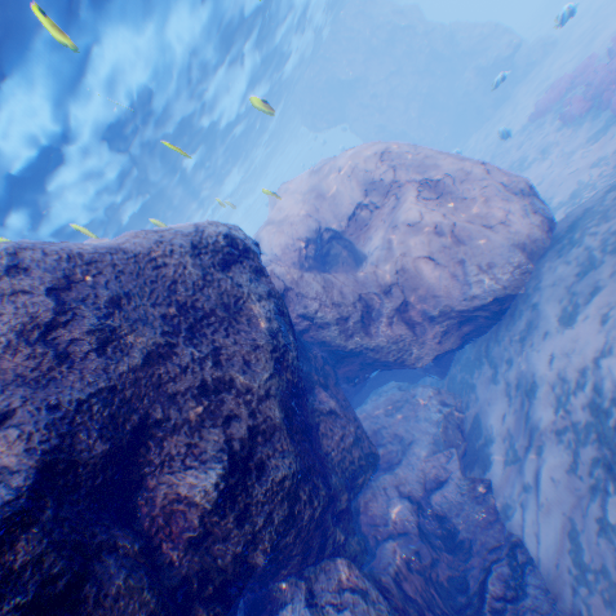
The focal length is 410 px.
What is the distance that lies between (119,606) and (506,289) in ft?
24.9

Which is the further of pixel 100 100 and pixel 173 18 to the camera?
pixel 173 18

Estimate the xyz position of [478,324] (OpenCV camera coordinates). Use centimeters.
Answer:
(348, 38, 858)

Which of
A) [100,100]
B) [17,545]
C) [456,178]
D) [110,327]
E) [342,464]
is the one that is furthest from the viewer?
[100,100]

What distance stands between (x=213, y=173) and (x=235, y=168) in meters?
5.14

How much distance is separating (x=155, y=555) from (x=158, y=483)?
623mm

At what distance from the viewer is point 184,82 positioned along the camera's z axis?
54.9 feet

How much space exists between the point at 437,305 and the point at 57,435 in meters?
7.15

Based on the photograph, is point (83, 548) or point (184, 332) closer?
point (83, 548)

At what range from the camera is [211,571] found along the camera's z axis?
12.2 ft

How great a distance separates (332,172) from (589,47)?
1822 cm

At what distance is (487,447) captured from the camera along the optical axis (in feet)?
24.8

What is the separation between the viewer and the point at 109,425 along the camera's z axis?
3703 millimetres

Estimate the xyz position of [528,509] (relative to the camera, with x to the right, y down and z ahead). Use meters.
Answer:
(3.20, 2.94, 5.89)

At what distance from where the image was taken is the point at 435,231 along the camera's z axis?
8.69 metres

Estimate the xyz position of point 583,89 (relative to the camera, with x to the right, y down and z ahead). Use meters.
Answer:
(10.39, -8.17, 16.65)

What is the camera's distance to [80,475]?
10.4ft

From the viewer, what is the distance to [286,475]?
4555mm

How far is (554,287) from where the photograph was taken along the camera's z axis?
6.97 metres

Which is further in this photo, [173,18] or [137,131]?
[137,131]

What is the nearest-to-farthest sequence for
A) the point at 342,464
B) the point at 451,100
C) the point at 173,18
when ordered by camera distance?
the point at 342,464 → the point at 173,18 → the point at 451,100

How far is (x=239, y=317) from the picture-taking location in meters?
5.34

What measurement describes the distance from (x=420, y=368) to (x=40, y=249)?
9068mm
